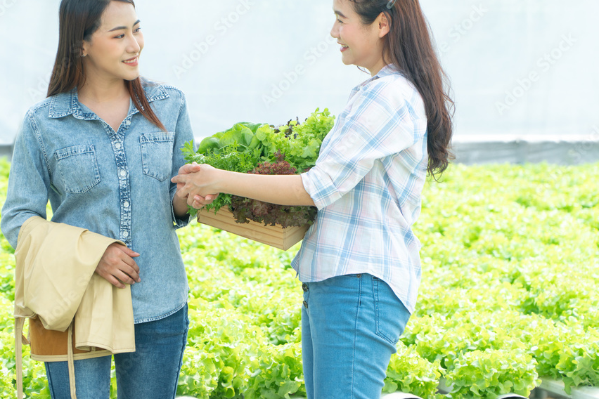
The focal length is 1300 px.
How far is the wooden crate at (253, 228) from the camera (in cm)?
414.5
